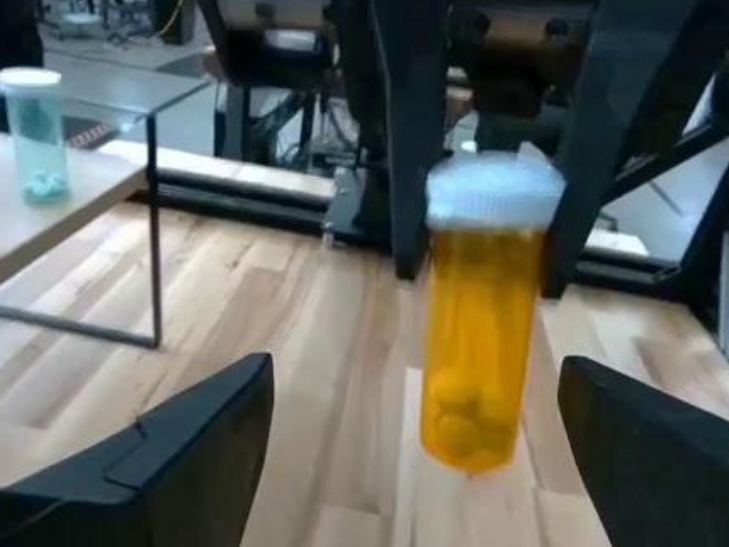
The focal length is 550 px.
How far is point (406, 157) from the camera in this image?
0.113m

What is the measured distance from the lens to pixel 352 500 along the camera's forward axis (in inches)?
12.91

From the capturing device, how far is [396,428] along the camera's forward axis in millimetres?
384

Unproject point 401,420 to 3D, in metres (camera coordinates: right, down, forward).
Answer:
(0.027, 0.106, 0.393)

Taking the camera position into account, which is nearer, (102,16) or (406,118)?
(406,118)

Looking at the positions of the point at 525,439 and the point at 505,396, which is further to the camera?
the point at 525,439

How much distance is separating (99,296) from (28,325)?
0.059m

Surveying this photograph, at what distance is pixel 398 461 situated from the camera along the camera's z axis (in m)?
0.359

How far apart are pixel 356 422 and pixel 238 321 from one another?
14.3cm

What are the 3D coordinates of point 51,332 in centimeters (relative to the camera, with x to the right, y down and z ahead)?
(-23.8, 4.5, 42.1)

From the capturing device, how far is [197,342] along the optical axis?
43.6 centimetres

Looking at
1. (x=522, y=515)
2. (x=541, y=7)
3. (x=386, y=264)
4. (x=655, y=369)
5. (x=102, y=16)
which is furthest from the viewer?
(x=102, y=16)

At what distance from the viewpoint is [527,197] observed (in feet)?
0.331

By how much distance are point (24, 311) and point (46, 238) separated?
0.214 m

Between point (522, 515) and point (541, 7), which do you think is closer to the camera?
point (541, 7)

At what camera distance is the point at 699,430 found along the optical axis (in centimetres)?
7.2

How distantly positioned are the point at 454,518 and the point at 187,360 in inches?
8.78

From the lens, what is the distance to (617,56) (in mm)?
112

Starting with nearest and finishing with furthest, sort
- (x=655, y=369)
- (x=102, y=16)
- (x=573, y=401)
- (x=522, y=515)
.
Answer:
1. (x=573, y=401)
2. (x=522, y=515)
3. (x=655, y=369)
4. (x=102, y=16)

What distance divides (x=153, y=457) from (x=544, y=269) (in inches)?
3.08

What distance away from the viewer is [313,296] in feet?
1.692

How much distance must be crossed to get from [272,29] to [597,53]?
103mm

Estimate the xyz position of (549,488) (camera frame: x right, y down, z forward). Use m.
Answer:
(0.123, 0.142, 0.356)
